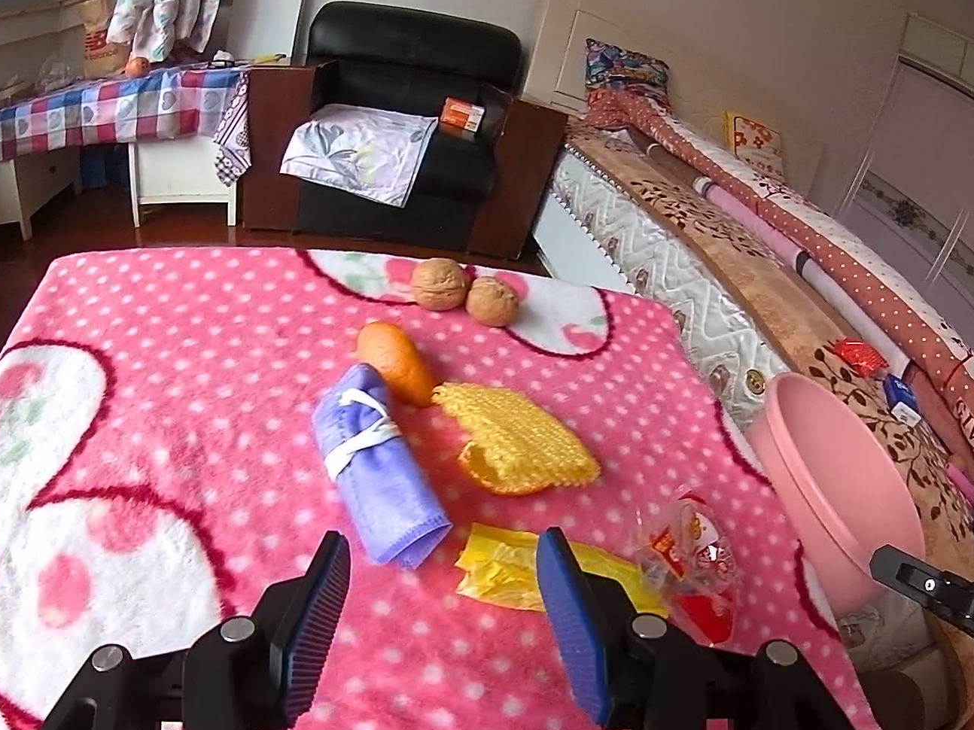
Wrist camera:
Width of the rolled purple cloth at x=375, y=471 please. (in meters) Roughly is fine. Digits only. 0.03
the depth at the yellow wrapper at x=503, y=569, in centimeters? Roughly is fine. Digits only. 17
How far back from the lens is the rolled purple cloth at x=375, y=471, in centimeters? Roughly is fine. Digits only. 18
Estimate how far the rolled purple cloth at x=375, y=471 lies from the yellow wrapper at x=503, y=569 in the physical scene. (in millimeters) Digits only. 62
